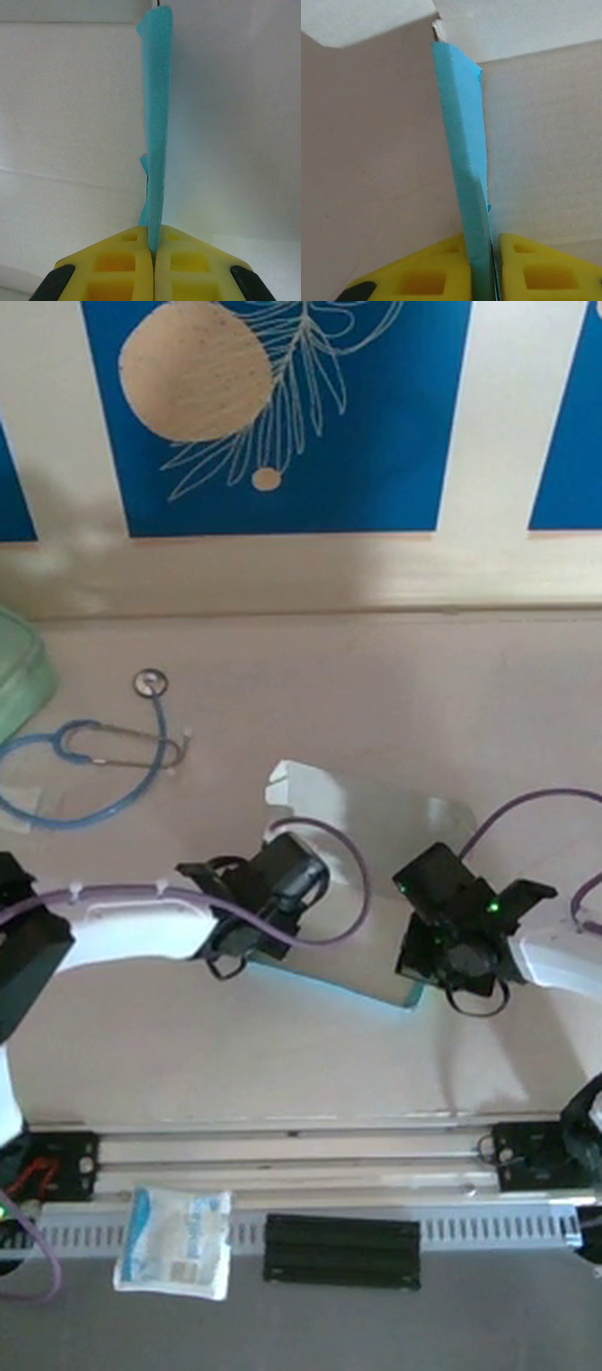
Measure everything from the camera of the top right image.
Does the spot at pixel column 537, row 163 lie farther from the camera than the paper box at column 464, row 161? Yes.
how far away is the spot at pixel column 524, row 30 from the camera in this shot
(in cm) The camera is 9.7 centimetres from the spot at pixel column 524, row 30.
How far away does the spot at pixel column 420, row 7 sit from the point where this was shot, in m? The depth is 0.107 metres.
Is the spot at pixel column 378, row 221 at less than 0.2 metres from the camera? Yes.
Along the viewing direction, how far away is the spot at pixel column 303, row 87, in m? Looks like 0.118 metres.
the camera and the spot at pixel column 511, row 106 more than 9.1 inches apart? No.
